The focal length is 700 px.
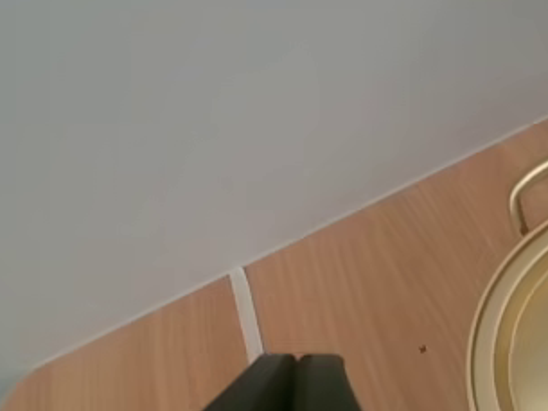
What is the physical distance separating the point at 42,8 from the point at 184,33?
65 mm

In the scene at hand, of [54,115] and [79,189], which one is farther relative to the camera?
[79,189]

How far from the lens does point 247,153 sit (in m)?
0.429

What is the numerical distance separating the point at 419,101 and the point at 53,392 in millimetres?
338

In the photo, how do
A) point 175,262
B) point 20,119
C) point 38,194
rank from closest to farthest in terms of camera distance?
1. point 20,119
2. point 38,194
3. point 175,262

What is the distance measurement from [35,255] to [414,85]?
0.258 meters

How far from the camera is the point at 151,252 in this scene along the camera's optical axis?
0.481 metres

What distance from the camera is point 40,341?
53.4cm

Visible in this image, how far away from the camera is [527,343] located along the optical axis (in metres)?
0.308

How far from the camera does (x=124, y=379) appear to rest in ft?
1.661

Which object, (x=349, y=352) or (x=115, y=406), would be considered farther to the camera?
(x=115, y=406)

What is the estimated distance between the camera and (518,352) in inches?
12.17

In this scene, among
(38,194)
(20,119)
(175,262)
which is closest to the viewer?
(20,119)

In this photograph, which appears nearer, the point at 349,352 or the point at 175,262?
the point at 349,352

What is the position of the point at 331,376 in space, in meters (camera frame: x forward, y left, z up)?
(0.114, -0.010, -0.028)

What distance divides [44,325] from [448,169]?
0.305 meters

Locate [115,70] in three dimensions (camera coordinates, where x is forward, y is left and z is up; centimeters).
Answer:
(36.6, 7.8, 6.8)

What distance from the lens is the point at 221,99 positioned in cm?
39.4

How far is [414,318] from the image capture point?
1.381ft

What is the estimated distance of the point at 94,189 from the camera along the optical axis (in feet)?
1.404

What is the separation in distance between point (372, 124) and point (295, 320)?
138mm

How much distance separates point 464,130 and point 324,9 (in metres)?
0.141

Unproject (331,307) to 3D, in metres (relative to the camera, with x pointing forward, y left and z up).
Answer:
(0.456, -0.038, -0.067)
